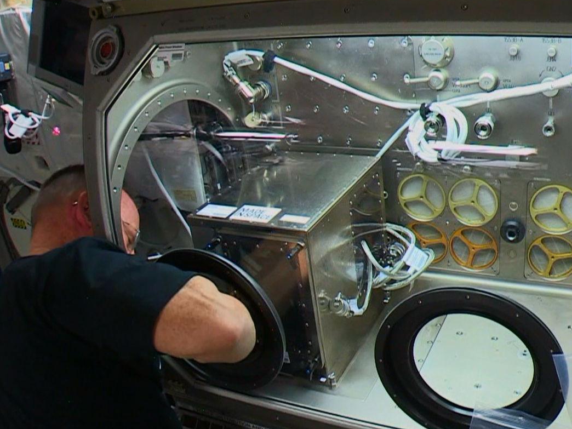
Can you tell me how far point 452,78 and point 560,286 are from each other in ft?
2.96

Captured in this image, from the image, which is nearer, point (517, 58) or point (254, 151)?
point (517, 58)

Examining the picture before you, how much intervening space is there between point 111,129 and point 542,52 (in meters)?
1.46

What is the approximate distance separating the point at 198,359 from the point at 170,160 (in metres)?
1.15

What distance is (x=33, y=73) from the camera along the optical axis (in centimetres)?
273

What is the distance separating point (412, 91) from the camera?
2.43 meters

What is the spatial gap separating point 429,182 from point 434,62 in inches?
18.9

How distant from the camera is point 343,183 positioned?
2372 mm

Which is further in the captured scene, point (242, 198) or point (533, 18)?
point (242, 198)

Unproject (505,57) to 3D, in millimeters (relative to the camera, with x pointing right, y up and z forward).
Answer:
(755, 538, 2203)

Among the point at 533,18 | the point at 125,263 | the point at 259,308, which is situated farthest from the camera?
the point at 259,308

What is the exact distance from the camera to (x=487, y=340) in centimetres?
234

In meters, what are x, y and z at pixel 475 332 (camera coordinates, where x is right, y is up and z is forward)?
(0.71, -0.44, 2.40)

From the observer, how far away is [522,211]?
94.8 inches

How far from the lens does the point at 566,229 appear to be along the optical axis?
2367 mm

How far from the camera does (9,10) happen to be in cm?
297

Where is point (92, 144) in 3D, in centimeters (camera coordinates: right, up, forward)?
(-65, 23, 213)

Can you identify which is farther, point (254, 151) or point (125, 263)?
point (254, 151)

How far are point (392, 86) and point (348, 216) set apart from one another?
1.75 ft

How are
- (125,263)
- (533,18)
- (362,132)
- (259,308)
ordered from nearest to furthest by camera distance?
(533,18)
(125,263)
(259,308)
(362,132)

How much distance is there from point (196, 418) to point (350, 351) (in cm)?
67

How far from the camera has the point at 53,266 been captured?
1.81 meters

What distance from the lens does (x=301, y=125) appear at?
271 cm
